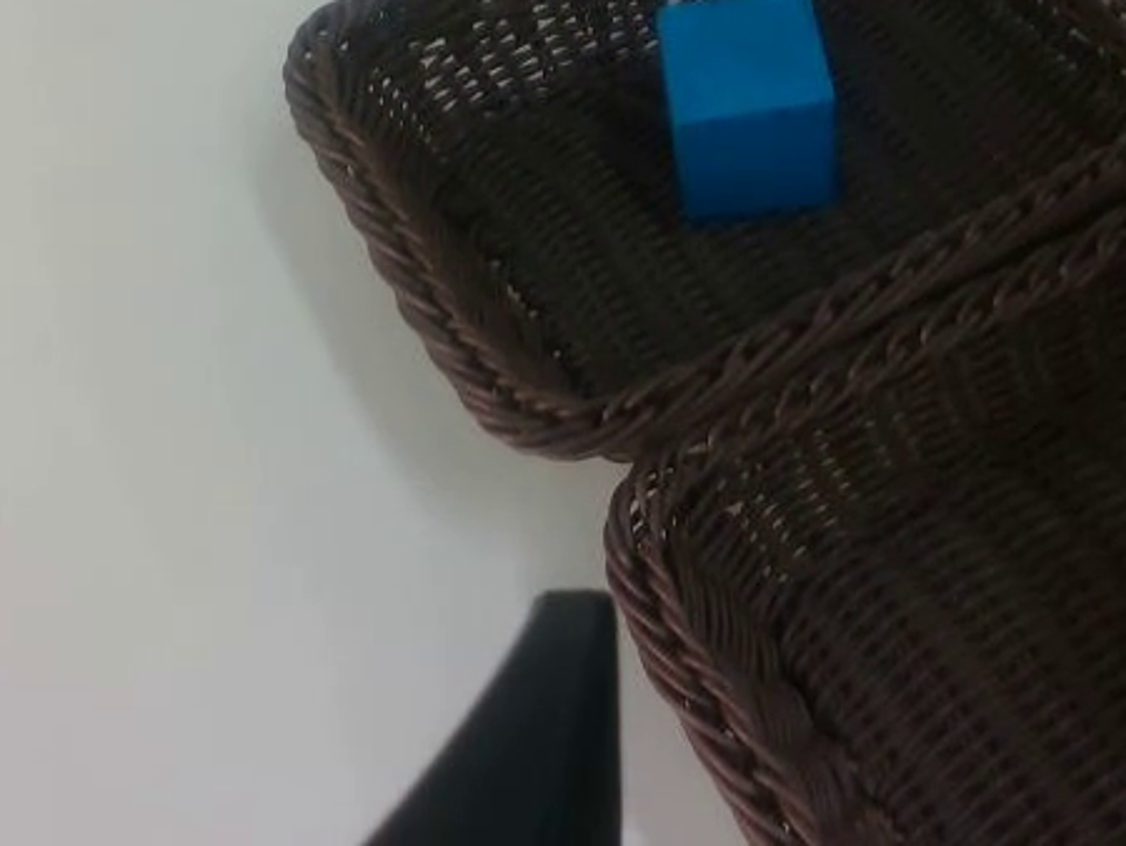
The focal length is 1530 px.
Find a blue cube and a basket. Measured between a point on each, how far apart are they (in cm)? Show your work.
Blue cube: pixel (749, 96), depth ≈ 46.2 cm
Basket: pixel (1057, 18), depth ≈ 54.4 cm
Difference across the image ≈ 11.9 cm
Depth difference = 54.4 - 46.2 = 8.2 cm
Straight-line distance = sqrt(difference across the image^2 + depth difference^2) = sqrt(11.9^2 + 8.2^2) = 14.5 cm
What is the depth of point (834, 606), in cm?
42.9
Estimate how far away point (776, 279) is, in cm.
48.7
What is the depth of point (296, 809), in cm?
41.7
